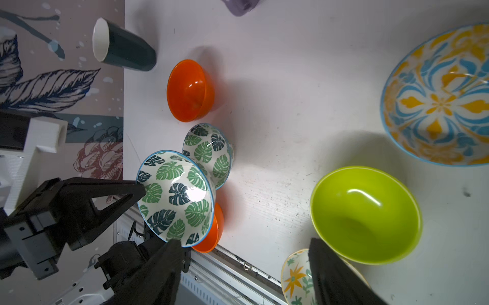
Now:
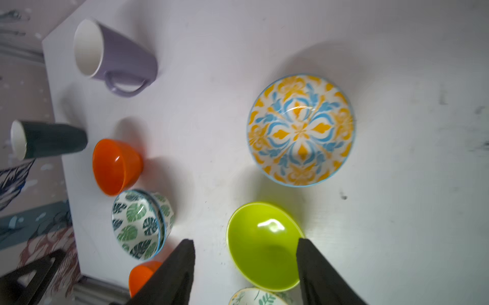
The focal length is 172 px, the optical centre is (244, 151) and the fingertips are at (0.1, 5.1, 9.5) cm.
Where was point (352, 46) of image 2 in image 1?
out of view
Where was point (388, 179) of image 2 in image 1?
out of view
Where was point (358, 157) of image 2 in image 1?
out of view
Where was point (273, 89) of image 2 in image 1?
[447, 38]
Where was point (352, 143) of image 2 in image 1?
out of view
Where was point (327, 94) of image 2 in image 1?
out of view
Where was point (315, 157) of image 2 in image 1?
[454, 139]
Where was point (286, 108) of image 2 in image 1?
[435, 72]
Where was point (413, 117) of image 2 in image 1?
out of view
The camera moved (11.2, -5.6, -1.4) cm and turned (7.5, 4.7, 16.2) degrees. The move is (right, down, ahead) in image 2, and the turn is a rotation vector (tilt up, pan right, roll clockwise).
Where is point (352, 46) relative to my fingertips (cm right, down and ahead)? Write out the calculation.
Match in image 1: out of view, so can't triangulate
Depth by eye: about 21.4 cm
Right of the camera: about 13.5 cm
Down from the camera: about -12.2 cm
From the fingertips = (right, down, depth) - fingertips = (13.5, -12.2, 21.4) - (0.1, 5.1, 9.5) = (13.4, -17.3, 11.9) cm
Between the fingers? no
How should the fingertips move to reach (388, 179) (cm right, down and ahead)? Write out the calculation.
Match in image 1: out of view, so can't triangulate
Depth by eye: about 21.0 cm
Right of the camera: about 17.7 cm
Down from the camera: about 3.3 cm
From the fingertips = (right, down, depth) - fingertips = (17.7, 3.3, 21.0) - (0.1, 5.1, 9.5) = (17.6, -1.8, 11.5) cm
Between the fingers? no
